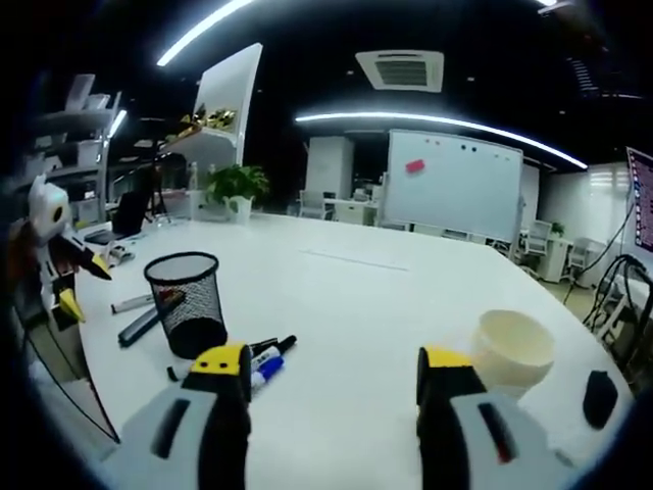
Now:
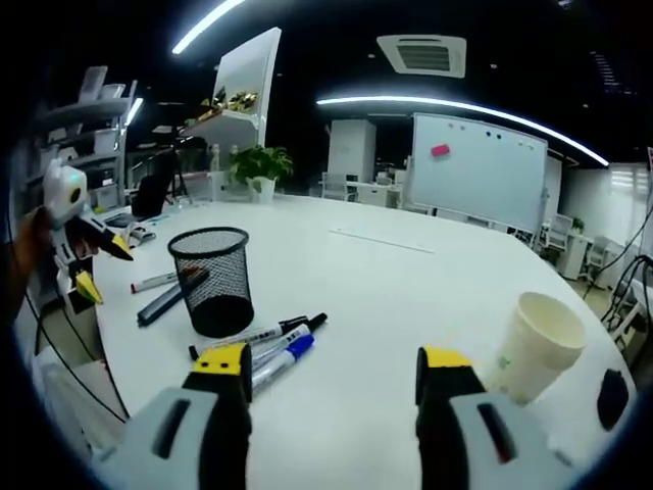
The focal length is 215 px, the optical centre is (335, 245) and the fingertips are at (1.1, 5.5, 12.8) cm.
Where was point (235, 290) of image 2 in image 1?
[208, 314]
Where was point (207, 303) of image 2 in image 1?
[183, 326]
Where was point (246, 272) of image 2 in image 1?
[218, 296]
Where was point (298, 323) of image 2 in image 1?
[268, 345]
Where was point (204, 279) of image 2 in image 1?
[180, 302]
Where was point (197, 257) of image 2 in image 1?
[170, 283]
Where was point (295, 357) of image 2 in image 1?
[265, 378]
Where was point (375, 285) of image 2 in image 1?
[348, 305]
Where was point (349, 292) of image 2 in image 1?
[321, 313]
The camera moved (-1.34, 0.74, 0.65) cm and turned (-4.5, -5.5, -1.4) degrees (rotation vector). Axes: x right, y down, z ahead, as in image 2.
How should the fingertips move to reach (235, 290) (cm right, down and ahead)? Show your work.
Match in image 1: (208, 314)
Lens distortion: too large to triangulate
Depth ≈ 19.2 cm
Right of the camera ≈ -9.9 cm
Down from the camera ≈ 4.5 cm
Offset = (right, down, depth) − fingertips = (-9.9, 4.5, 19.2) − (1.1, 5.5, 12.8) = (-11.0, -1.0, 6.4) cm
Between the fingers? no
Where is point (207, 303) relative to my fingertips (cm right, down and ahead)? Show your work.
Match in image 1: (183, 326)
Lens distortion: too large to triangulate
Depth ≈ 17.5 cm
Right of the camera ≈ -12.3 cm
Down from the camera ≈ 5.6 cm
Offset = (right, down, depth) − fingertips = (-12.3, 5.6, 17.5) − (1.1, 5.5, 12.8) = (-13.4, 0.1, 4.7) cm
Between the fingers? no
